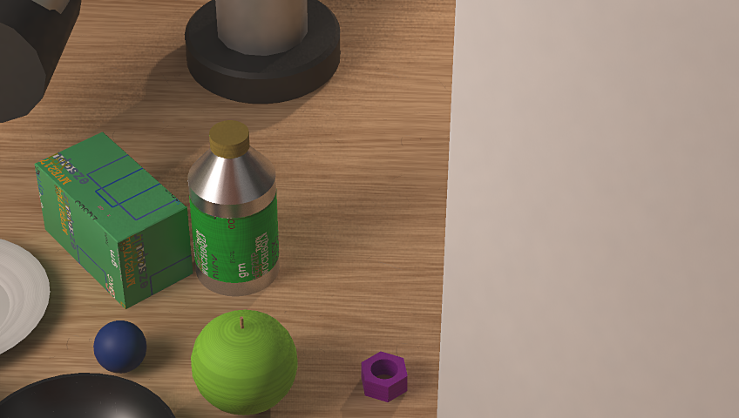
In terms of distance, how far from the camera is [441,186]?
1468 mm

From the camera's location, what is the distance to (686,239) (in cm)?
72.7

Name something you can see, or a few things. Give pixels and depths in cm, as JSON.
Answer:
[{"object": "nut", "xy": [384, 386], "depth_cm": 127.3}, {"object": "box", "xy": [115, 219], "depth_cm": 132.6}]

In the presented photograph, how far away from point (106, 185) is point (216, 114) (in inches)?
8.19

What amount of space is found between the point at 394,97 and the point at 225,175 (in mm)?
300

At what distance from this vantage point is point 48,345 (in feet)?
4.352

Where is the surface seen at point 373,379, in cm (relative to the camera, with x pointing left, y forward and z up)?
(-0.3, 127.8, -12.6)

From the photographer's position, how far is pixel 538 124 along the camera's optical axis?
2.692 ft

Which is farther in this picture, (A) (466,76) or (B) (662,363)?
(A) (466,76)

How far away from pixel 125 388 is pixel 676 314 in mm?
595

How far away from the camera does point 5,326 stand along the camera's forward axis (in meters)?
1.332

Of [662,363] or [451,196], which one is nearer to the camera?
[662,363]

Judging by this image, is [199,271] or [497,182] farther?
[199,271]

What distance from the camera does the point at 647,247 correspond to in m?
0.759

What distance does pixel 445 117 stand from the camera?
5.048 feet

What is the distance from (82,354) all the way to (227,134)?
203 mm

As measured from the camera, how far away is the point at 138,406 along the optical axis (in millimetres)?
1250

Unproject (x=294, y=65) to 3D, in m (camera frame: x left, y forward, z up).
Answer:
(0.066, 1.536, 0.128)
